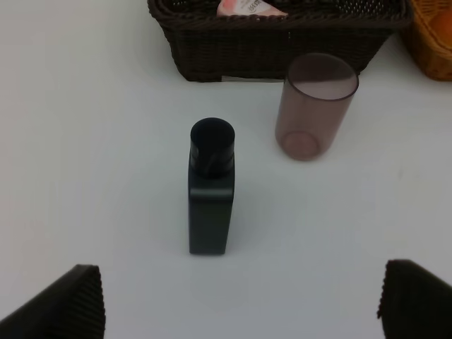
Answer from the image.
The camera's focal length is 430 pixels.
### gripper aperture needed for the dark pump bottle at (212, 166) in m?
Close to 0.032m.

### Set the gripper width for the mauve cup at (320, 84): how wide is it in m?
I'd put it at 0.062m.

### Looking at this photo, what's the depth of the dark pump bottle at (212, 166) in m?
About 0.286m.

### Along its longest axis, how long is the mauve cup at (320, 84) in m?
That's around 0.110m.

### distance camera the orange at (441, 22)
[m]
Roughly 0.587m from the viewpoint.

